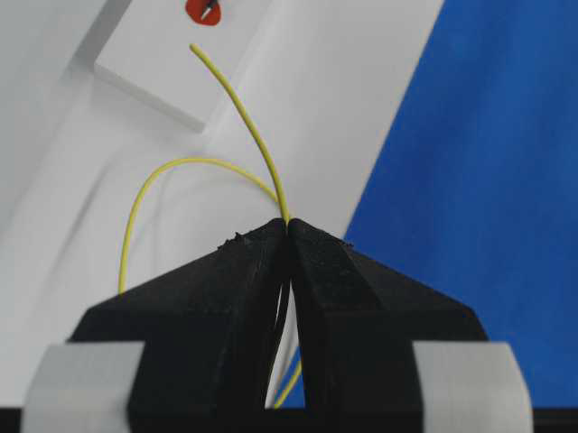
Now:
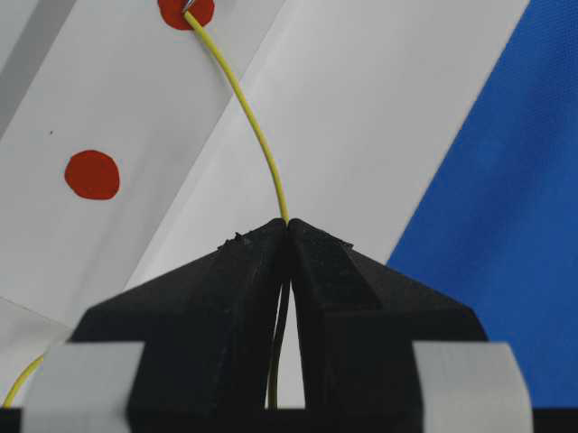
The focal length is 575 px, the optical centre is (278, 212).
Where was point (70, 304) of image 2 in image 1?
[188, 97]
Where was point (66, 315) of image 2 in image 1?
[185, 105]
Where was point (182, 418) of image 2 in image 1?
on the gripper
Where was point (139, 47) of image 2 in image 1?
out of view
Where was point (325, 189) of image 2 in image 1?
[349, 54]
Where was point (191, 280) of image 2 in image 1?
on the gripper
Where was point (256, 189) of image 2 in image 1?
[302, 51]
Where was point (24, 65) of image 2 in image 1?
out of view
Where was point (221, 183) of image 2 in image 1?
[279, 45]
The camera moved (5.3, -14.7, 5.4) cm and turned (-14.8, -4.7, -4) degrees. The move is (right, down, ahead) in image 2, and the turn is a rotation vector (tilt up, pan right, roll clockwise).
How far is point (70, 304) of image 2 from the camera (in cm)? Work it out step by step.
In image 1: (188, 97)
Lens distortion: small
Corrected for the turn = (188, 97) rotated by (14.8, 4.7, 4) degrees = (244, -73)
Disparity in y = -73 - 304 = -377 px
Pixels from centre = -73 - 212 = -285 px
Depth = (focal length · move down - pixels from centre · move ahead) / disparity = (575 · (-14.7) - (-285) · 5.4) / (-377) = (-8452.5 - (-1539)) / (-377) = -6913.5 / (-377) = 18.3 cm
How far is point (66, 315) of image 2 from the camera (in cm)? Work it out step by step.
In image 1: (185, 105)
Lens distortion: small
Corrected for the turn = (185, 105) rotated by (14.8, 4.7, 4) degrees = (241, -64)
Disparity in y = -64 - 315 = -379 px
Pixels from centre = -64 - 212 = -276 px
Depth = (focal length · move down - pixels from centre · move ahead) / disparity = (575 · (-14.7) - (-276) · 5.4) / (-379) = (-8452.5 - (-1490.4)) / (-379) = -6962.1 / (-379) = 18.4 cm
